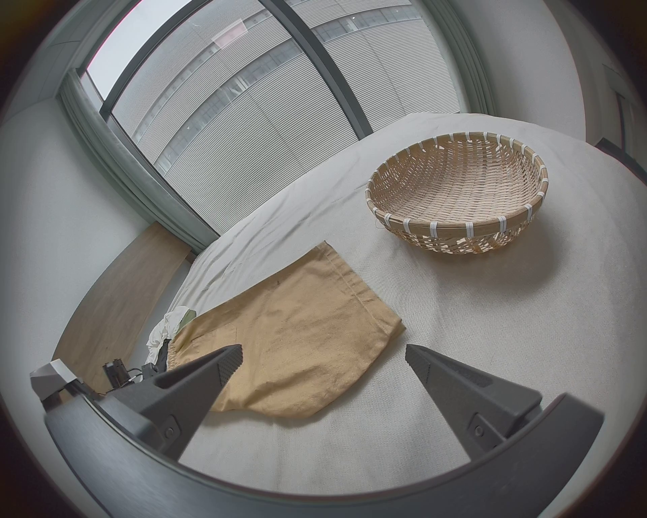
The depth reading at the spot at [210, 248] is 46 in.
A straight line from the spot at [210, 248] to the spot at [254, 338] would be 47 in long.
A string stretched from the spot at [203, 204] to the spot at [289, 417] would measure 60 in.
